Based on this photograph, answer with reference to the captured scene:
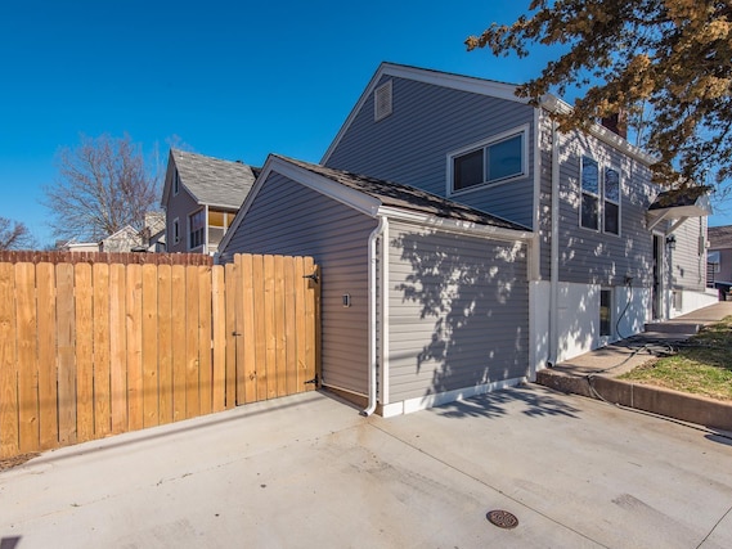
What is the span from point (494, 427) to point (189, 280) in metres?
4.15

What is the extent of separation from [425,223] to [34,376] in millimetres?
4683

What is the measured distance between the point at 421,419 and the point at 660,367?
4.33 m

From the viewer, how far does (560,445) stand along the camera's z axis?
434cm

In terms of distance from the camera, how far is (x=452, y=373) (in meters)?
5.76

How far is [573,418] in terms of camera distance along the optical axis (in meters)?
5.24

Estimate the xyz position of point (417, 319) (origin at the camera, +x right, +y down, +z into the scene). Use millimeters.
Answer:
(694, 606, 5359)

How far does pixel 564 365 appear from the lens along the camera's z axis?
718cm

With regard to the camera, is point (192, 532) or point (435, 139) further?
point (435, 139)

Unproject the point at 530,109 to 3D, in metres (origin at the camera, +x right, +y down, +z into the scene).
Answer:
(2.93, -2.93, 7.08)

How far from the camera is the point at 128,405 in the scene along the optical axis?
14.3ft

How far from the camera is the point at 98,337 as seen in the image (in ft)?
13.8

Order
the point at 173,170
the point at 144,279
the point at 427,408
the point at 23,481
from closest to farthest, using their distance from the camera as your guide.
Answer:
the point at 23,481 < the point at 144,279 < the point at 427,408 < the point at 173,170

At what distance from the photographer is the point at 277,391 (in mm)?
5615

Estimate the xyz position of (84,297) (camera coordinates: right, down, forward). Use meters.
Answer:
(-2.97, 0.24, 4.13)

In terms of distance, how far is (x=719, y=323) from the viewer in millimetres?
9905

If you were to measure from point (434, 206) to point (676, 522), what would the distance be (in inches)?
180

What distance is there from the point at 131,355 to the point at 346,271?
282cm

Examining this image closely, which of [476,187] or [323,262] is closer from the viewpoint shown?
[323,262]

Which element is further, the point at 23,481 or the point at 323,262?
the point at 323,262

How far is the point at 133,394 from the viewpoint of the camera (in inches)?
173

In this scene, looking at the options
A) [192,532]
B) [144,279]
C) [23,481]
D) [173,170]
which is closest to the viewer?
[192,532]

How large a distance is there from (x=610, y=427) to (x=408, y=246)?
11.0 feet
